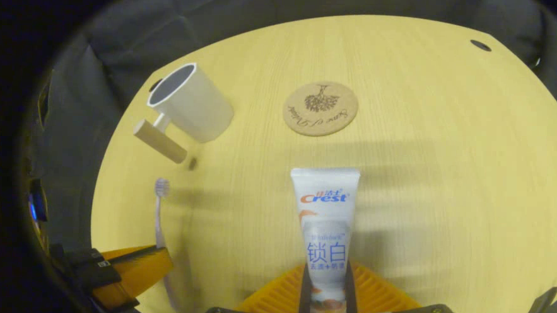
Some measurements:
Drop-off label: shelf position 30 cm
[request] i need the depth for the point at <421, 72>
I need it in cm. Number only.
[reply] 20.3
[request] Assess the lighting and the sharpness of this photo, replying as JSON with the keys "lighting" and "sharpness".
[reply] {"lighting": "bright enough to see the scene clearly, with soft shadows", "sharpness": "slightly soft, but large lettering is readable"}
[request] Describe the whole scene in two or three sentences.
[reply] A wide-angle view looks down on a pale yellowish tabletop holding a white mug with a wood-coloured handle, a round cork coaster and a toothbrush. A white Crest toothpaste tube sits at the lower centre, by the orange fingers of a gripper. Dark material surrounds the table at the edges of the view.
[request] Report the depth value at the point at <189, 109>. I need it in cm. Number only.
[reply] 20.1
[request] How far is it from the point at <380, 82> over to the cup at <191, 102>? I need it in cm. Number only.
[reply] 22.0
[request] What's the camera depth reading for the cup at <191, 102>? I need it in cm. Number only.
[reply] 19.7
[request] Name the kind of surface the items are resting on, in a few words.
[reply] A light, wood-look tabletop
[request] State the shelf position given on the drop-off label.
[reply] The drop-off label gives a shelf position of 30 cm.
